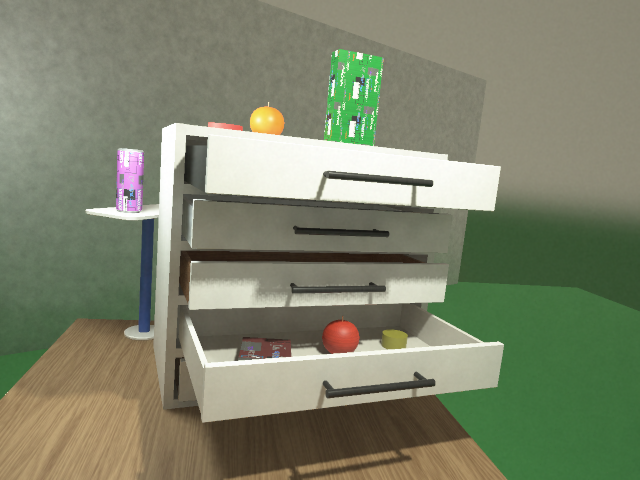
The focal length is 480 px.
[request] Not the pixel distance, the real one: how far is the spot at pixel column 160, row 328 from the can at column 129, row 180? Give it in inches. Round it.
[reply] around 13 in
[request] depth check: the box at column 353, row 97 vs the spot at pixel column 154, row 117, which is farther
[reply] the spot at pixel column 154, row 117
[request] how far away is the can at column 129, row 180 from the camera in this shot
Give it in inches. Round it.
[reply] around 39 in
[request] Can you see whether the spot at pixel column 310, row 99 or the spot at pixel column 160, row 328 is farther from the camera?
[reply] the spot at pixel column 310, row 99
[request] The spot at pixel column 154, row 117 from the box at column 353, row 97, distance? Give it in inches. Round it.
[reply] around 106 in
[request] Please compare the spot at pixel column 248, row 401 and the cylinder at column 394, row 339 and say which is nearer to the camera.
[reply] the spot at pixel column 248, row 401
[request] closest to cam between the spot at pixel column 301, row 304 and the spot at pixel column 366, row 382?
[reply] the spot at pixel column 366, row 382
